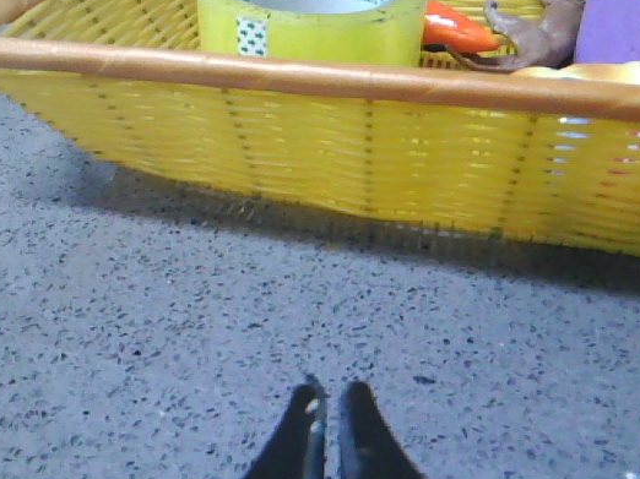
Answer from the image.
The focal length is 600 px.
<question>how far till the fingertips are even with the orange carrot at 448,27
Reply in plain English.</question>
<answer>The fingertips would come level with the orange carrot at 448,27 after a forward move of 264 millimetres.</answer>
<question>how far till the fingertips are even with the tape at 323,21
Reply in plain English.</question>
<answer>The fingertips would come level with the tape at 323,21 after a forward move of 172 millimetres.</answer>
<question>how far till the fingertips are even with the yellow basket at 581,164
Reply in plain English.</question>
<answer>The fingertips would come level with the yellow basket at 581,164 after a forward move of 74 millimetres.</answer>
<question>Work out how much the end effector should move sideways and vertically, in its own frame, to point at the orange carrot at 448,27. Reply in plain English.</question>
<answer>The alignment correction needed for the orange carrot at 448,27 in the end effector's frame is 72 millimetres to the right and 76 millimetres up.</answer>
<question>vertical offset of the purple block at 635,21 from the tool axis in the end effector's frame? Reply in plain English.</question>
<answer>The up/down offset of the purple block at 635,21 from the tool axis, in the gripper's frame, is 77 millimetres up.</answer>
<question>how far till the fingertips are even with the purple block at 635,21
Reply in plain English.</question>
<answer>The fingertips would come level with the purple block at 635,21 after a forward move of 205 millimetres.</answer>
